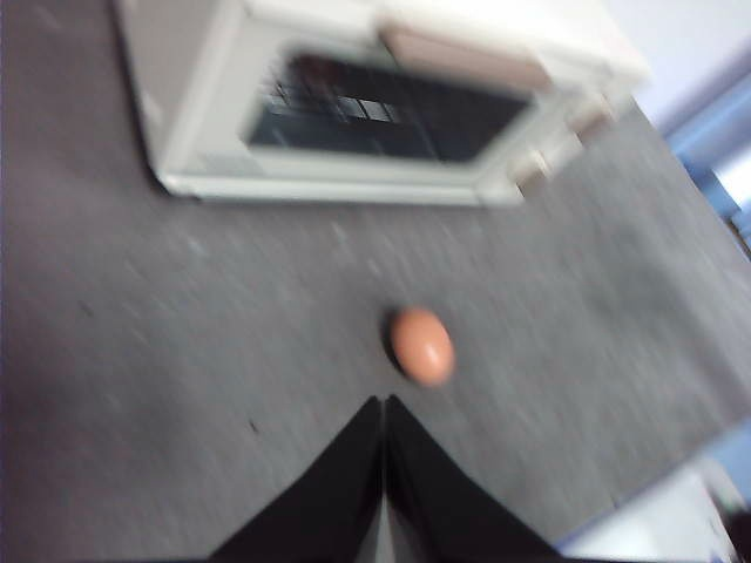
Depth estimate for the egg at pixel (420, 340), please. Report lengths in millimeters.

393 millimeters.

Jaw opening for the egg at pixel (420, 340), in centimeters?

4.5 centimeters.

